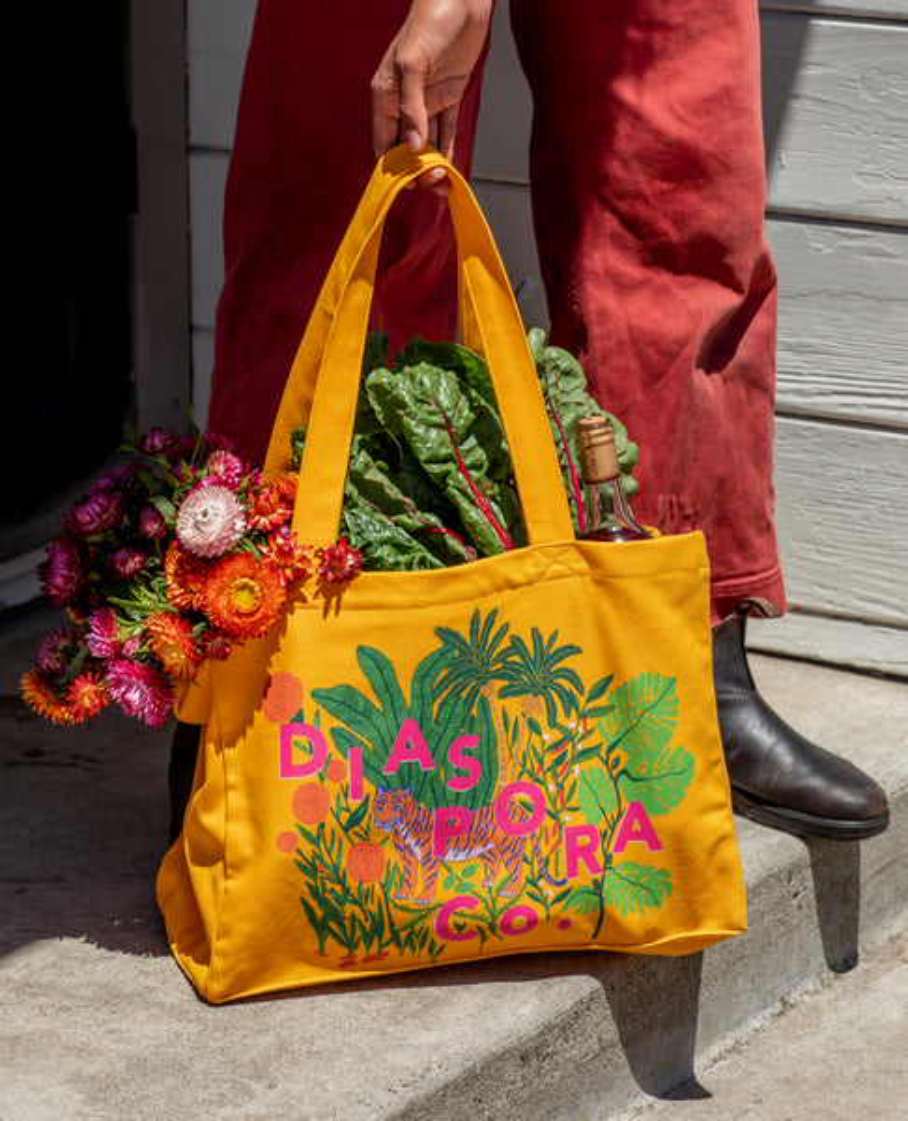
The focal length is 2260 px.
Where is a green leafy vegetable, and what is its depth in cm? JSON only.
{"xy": [449, 453], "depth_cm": 170.9}
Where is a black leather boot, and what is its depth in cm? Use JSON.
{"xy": [785, 759], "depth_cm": 198.5}
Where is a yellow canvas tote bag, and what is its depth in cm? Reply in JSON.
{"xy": [456, 716], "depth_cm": 166.7}
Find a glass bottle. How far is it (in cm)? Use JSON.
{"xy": [604, 486], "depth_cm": 173.6}
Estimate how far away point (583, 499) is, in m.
1.77
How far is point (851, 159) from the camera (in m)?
2.25
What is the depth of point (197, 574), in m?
1.64
